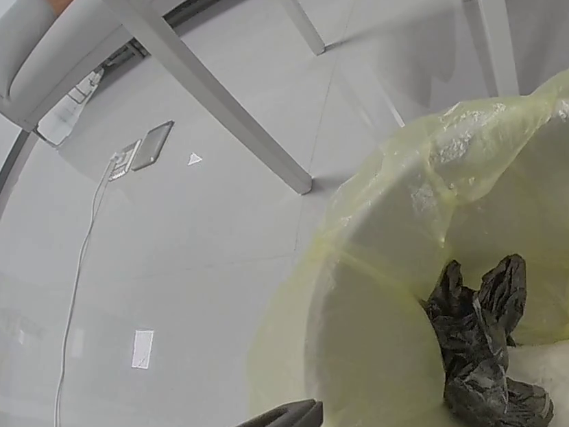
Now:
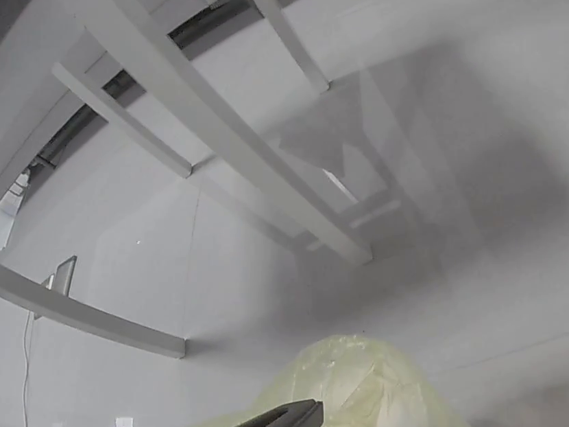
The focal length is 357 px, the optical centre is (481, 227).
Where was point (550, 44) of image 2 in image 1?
out of view
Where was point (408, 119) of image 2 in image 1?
[551, 29]
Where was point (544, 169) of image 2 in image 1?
out of view
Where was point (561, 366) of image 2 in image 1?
out of view
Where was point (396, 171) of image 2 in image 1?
[542, 63]
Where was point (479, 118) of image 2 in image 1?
out of view
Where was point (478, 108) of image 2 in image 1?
out of view
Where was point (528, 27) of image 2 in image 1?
out of view
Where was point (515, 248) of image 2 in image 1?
out of view
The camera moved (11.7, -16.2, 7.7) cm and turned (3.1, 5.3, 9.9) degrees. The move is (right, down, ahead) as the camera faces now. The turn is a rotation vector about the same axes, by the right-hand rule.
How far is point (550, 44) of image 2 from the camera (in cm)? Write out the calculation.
In image 1: out of view, so can't triangulate
Estimated depth ≈ 53.6 cm
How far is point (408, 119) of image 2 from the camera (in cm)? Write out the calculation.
In image 1: (551, 29)
Lens distortion: too large to triangulate
Estimated depth ≈ 51.3 cm
